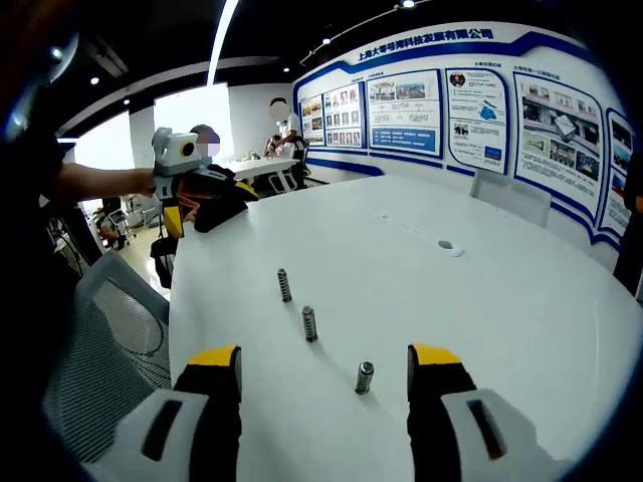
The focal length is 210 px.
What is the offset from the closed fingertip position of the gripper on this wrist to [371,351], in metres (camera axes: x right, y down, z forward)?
(0.054, 0.068, 0.115)

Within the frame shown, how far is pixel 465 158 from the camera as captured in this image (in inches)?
65.07

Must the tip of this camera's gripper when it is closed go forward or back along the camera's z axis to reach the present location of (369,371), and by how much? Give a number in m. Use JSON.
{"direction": "forward", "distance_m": 0.040}

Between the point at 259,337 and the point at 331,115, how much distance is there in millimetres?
3846

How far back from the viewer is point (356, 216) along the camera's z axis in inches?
24.90

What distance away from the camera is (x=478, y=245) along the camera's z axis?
446 millimetres

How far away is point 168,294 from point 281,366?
1879mm

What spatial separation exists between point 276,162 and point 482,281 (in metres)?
2.352

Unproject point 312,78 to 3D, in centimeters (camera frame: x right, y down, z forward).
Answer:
(-24.4, -333.3, 317.0)

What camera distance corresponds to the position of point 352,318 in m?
0.293

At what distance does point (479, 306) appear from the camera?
0.909 feet

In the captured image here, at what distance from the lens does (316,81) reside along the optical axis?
3.121 m

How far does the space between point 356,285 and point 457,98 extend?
226.2 cm

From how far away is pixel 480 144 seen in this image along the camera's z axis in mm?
1437

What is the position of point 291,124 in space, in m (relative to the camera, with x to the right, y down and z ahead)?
(-0.443, -1.651, 2.437)

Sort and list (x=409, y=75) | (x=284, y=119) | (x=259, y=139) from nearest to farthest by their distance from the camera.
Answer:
(x=409, y=75) → (x=284, y=119) → (x=259, y=139)

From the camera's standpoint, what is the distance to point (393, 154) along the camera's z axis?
2472 millimetres

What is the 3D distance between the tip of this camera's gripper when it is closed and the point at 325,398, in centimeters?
12.0

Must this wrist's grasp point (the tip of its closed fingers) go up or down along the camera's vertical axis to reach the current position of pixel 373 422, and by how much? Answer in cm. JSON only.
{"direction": "down", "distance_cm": 11.6}

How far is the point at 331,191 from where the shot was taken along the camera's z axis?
907mm

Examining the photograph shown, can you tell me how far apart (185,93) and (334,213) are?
4.643 metres

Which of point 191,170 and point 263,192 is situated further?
point 263,192

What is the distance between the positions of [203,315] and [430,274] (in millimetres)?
414

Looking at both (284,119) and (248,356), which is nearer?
(248,356)

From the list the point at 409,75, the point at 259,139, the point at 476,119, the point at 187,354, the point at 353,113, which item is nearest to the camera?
the point at 187,354

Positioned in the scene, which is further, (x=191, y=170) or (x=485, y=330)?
(x=191, y=170)

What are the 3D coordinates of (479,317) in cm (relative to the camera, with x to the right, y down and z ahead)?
(24.5, 11.0, 25.8)
